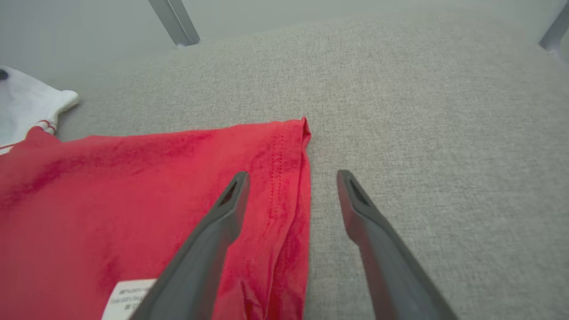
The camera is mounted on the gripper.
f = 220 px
How far does the spot at pixel 270,18 lie from the point of view of this shot? No need to be exact. Reply in plain English.
The spot at pixel 270,18 sits about 0.54 meters away.
How far away does the spot at pixel 238,217 sit from the point where this was shot? No need to be exact. Reply in plain English.
The depth is 0.09 meters.
How far is the spot at pixel 326,250 from me, looking through this camera? No need to be exact. Reply in plain English.
It's about 0.12 meters away.
Need depth of the spot at pixel 250,230 from the camera. No need to be exact. Reply in plain English.
I'd say 0.12 meters.
Please report the distance between the lens and the spot at pixel 207,163. No need to be exact. Reply in plain English.
Somewhere near 0.16 meters.
i need the depth for the spot at pixel 81,257
No need to be exact. Reply in plain English.
It's 0.13 meters away.
How much distance separates the camera from the spot at pixel 110,206? No need to be exact. Reply in plain English.
I'd say 0.15 meters.
